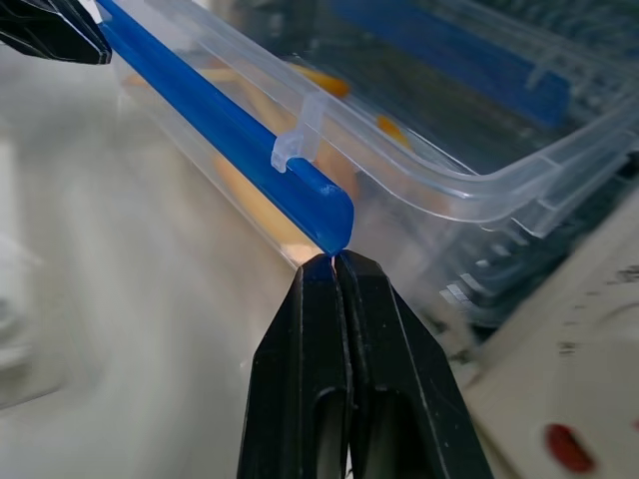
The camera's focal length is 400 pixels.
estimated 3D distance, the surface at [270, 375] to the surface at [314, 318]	12 millimetres
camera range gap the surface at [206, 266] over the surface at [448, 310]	35 millimetres
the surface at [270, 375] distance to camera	61 millimetres
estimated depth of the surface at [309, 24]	268 millimetres
